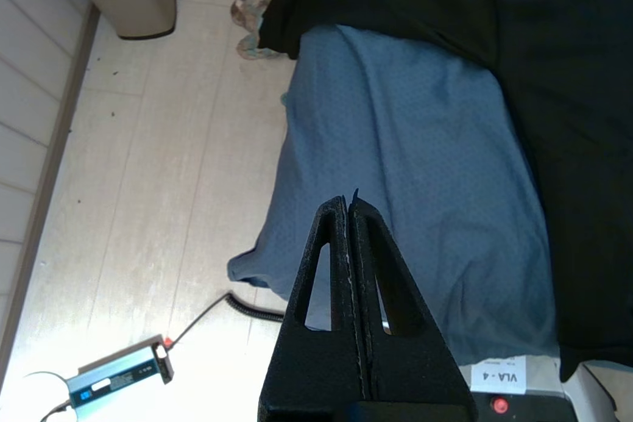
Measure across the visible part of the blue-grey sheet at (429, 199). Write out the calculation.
Actual size ~ 34.0 cm
Endpoints: (282, 151), (546, 238)
Apparent size = sqrt((546 - 282)**2 + (238 - 151)**2) = 278 px
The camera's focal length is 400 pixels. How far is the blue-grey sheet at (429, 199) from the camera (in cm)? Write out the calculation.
Depth = focal length * actual size / apparent size = 400 * 34.0 / 278 = 48.9 cm
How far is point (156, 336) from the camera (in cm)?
105.4
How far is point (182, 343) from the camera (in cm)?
104.7
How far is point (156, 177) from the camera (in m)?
1.117
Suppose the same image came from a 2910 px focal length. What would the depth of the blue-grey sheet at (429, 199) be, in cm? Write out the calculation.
Depth = focal length * actual size / apparent size = 2910 * 34.0 / 278 = 355.9 cm
